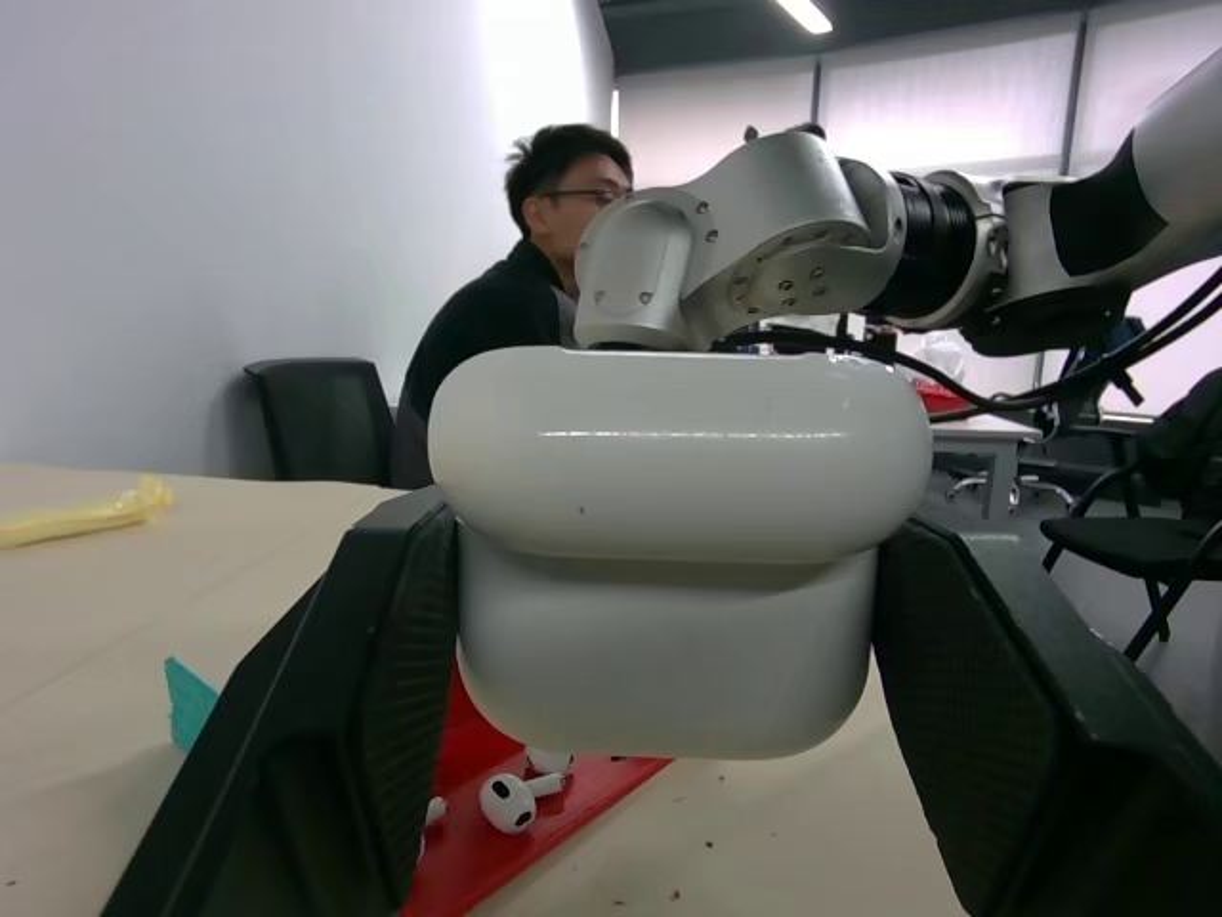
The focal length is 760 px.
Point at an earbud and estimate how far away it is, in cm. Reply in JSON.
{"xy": [506, 797], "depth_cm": 24.0}
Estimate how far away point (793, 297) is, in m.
0.304
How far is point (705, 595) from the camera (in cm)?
8.3
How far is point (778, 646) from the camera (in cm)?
8.3
